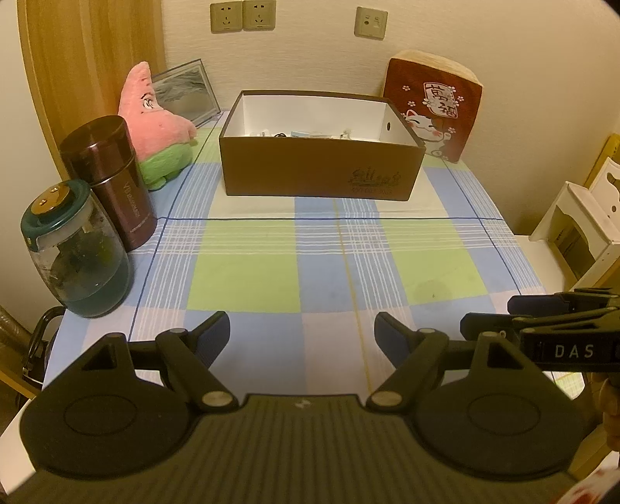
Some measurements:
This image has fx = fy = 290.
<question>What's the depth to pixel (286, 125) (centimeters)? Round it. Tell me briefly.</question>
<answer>The estimated depth of pixel (286, 125) from the camera is 65 centimeters.</answer>
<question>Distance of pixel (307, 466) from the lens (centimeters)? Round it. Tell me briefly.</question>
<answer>Pixel (307, 466) has a depth from the camera of 4 centimeters.</answer>
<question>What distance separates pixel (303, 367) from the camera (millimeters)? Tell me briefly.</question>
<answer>From the lens, pixel (303, 367) is about 309 millimeters away.</answer>
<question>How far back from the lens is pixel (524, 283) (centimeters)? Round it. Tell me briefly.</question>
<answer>Seen from the camera, pixel (524, 283) lies at a depth of 40 centimeters.</answer>
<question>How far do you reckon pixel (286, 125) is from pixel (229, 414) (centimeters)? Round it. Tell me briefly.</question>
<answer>Pixel (229, 414) lies at a distance from pixel (286, 125) of about 68 centimeters.</answer>
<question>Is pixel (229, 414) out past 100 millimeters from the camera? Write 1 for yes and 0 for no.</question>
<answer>0</answer>
